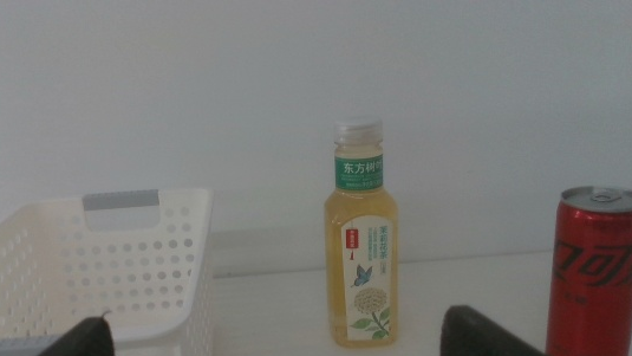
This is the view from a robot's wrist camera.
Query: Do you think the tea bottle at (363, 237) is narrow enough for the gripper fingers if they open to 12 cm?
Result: Yes
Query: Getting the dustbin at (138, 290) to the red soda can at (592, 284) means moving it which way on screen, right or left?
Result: Right
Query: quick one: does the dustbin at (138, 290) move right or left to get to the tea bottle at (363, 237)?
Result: Right
